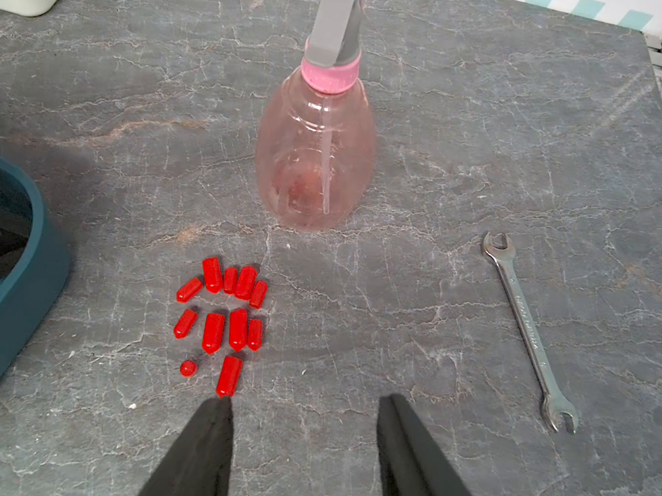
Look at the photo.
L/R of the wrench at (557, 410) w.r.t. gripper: Right.
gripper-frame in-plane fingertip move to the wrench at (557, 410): Right 17.1 cm, down 14.1 cm.
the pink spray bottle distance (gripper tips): 15.7 cm.
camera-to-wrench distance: 25.8 cm.
